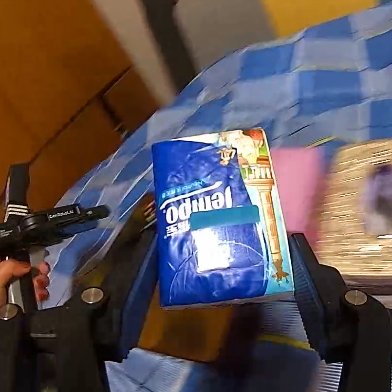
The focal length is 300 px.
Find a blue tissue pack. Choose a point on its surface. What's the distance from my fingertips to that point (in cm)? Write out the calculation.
Where the fingertips would meet: pixel (226, 240), depth ≈ 12.9 cm
Blue tissue pack: pixel (221, 218), depth ≈ 11.2 cm
Forward = object depth − fingertip depth = 11.2 − 12.9 = -1.7 cm
Right of the fingertips ≈ -0.2 cm
Down from the fingertips ≈ -1.4 cm
Straight-line distance = √(forward² + right² + down²) = √((-1.7)² + (-0.2)² + (-1.4)²) = 2.2 cm
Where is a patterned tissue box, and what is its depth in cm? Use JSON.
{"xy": [384, 213], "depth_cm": 21.5}
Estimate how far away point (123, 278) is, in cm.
8.6
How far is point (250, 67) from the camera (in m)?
0.81
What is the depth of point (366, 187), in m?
0.24
